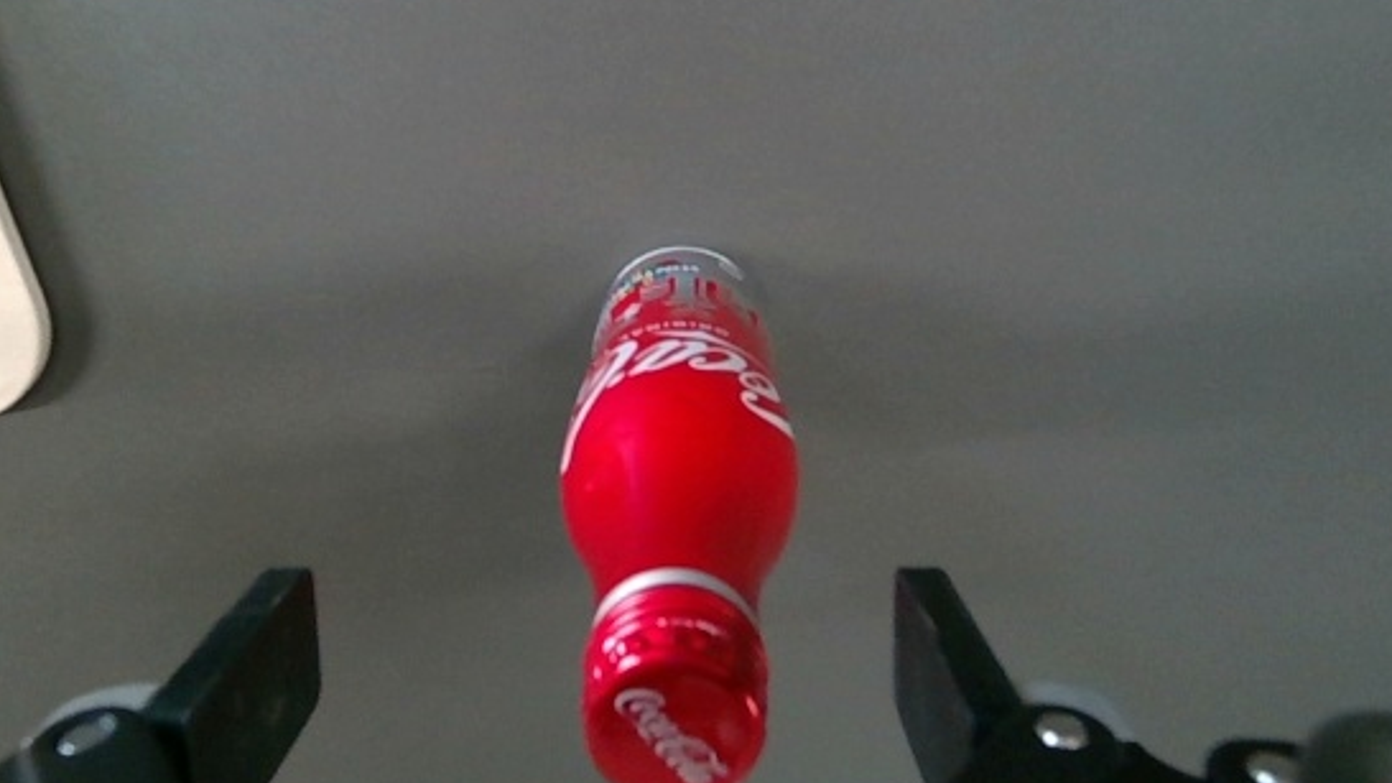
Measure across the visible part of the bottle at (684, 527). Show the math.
Actual size ≈ 3.8 cm
Edge pixels: (567, 527), (789, 527)
Apparent size = 789 − 567 = 222 px
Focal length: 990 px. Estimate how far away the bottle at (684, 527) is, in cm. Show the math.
Depth = focal length × actual size ÷ apparent size = 990 × 3.8 ÷ 222 = 16.9 cm
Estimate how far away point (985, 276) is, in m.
0.300
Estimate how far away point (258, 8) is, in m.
0.286
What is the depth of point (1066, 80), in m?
0.286
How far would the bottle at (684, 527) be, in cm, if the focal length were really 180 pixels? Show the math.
Depth = focal length × actual size ÷ apparent size = 180 × 3.8 ÷ 222 = 3.1 cm
